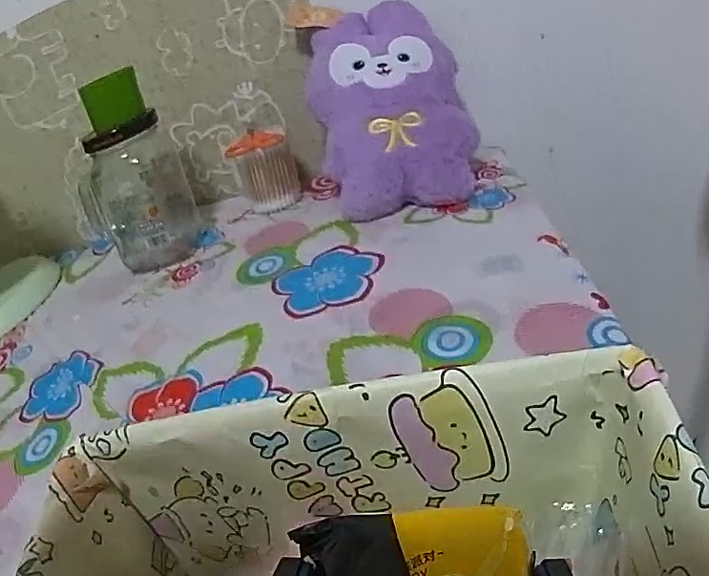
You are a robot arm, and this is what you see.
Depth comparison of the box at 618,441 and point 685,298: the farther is point 685,298.
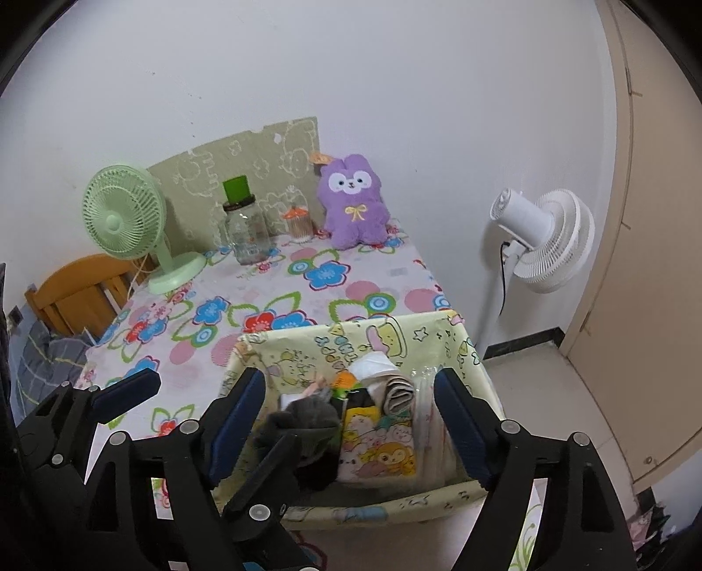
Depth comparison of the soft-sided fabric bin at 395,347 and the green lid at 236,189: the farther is the green lid.
